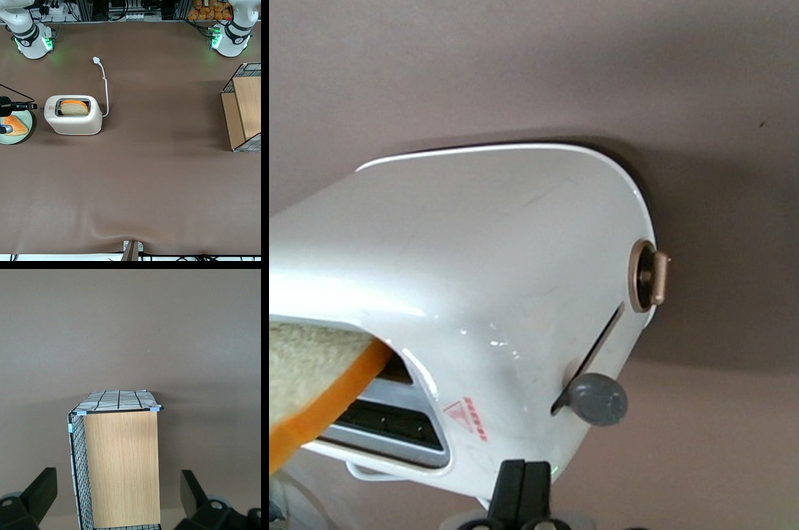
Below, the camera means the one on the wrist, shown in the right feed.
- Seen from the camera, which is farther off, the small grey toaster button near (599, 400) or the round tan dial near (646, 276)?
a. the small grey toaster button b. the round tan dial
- b. the round tan dial
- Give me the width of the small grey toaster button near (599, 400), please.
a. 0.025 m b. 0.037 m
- a. 0.025 m
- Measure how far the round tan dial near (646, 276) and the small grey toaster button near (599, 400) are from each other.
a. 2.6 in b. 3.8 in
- b. 3.8 in
